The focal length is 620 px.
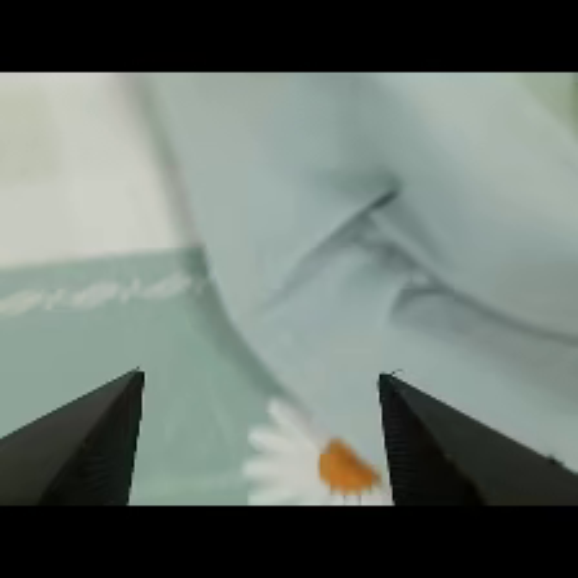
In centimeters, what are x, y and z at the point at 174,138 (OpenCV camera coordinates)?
(-4.1, -7.0, 26.8)

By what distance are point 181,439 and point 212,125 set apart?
154 millimetres

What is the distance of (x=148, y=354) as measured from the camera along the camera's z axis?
0.974ft

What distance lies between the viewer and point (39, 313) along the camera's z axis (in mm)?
286

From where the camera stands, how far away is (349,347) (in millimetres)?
306

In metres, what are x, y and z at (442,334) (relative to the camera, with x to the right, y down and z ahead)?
(0.086, 0.017, 0.309)

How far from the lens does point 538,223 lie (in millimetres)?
296

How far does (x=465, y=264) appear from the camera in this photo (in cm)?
29.9

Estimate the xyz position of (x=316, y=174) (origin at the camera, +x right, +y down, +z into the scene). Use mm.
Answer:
(21, -56, 279)

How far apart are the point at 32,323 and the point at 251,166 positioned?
0.408 feet

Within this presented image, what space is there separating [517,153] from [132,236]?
0.589 ft

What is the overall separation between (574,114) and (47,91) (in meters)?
0.232

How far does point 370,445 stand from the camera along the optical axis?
0.324 metres

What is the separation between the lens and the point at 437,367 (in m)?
0.314

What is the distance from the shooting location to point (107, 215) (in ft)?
0.903

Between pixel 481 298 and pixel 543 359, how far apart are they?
0.166ft

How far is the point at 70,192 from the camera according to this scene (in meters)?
0.271

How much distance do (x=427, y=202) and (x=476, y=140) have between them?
0.035m
